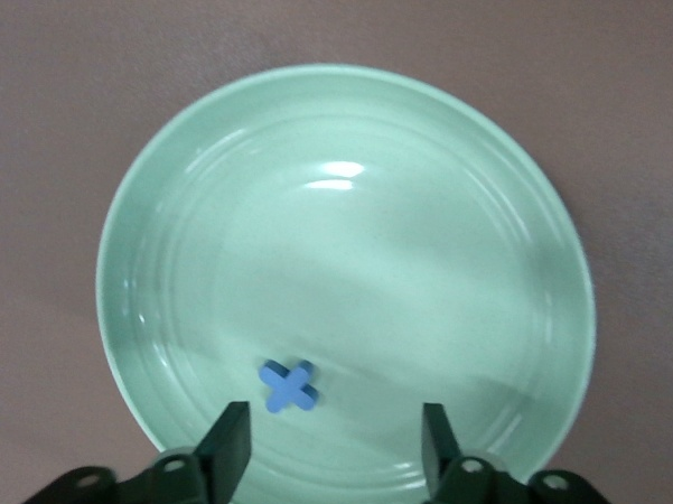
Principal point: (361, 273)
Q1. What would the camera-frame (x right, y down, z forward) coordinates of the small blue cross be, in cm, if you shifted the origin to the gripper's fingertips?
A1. -2.2, -1.2, 3.1

